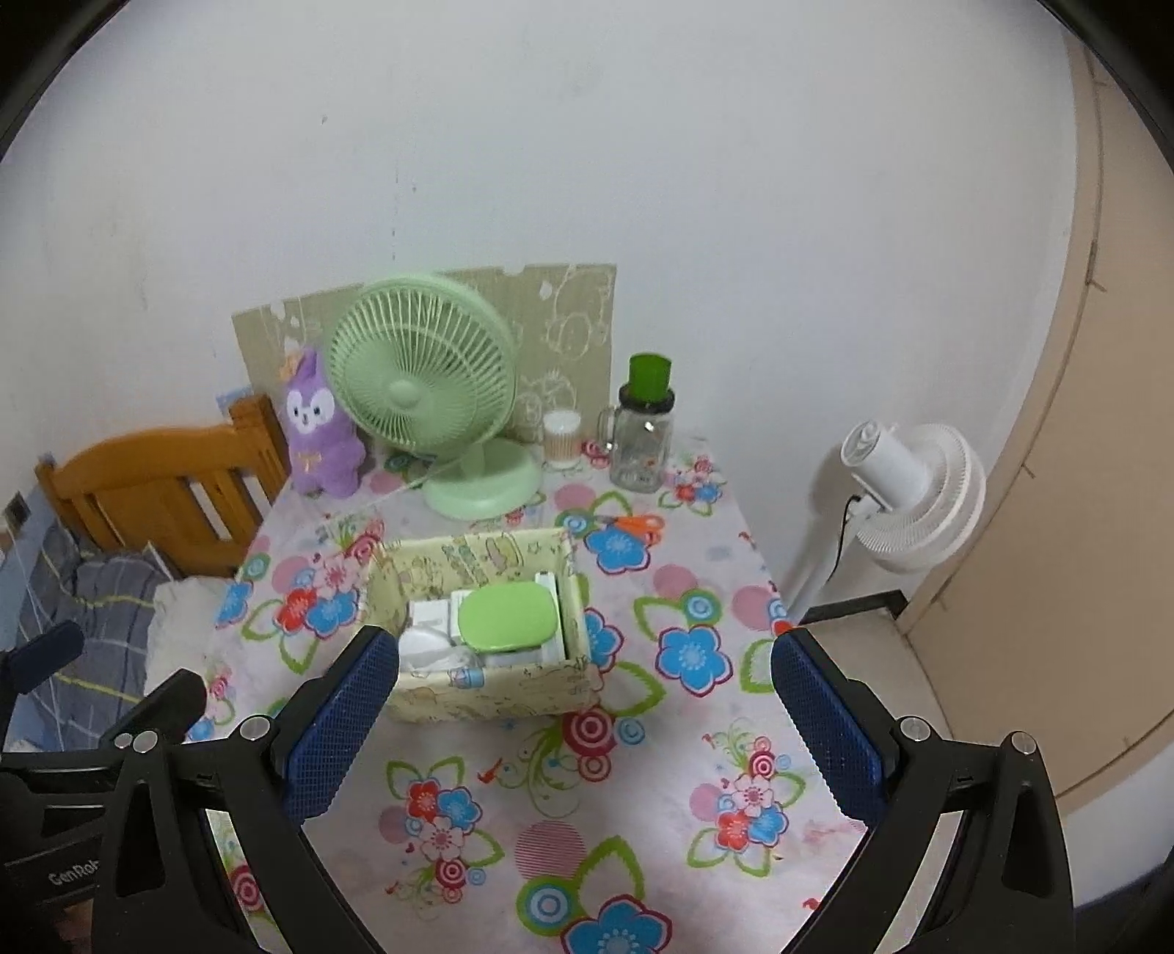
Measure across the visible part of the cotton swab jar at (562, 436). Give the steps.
True size ≈ 8.4 cm
Edges: (562, 410), (562, 467)
Apparent size = 467 − 410 = 57 px
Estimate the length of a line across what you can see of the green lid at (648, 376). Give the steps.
True size ≈ 6.2 cm
Edges: (646, 403), (651, 353)
Apparent size = √((651 − 646)² + (403 − 353)²) = 50 px
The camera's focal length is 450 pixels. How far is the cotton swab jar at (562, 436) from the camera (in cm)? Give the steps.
Depth = focal length × true size ÷ apparent size = 450 × 8.4 ÷ 57 = 66.3 cm
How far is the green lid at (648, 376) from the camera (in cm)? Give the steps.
Depth = focal length × true size ÷ apparent size = 450 × 6.2 ÷ 50 = 55.8 cm
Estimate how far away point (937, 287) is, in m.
0.57
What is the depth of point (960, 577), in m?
0.96
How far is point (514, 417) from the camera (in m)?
0.69
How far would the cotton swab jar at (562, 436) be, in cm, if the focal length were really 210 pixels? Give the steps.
Depth = focal length × true size ÷ apparent size = 210 × 8.4 ÷ 57 = 30.9 cm
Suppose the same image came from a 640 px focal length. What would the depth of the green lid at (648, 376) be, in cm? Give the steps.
Depth = focal length × true size ÷ apparent size = 640 × 6.2 ÷ 50 = 79.4 cm
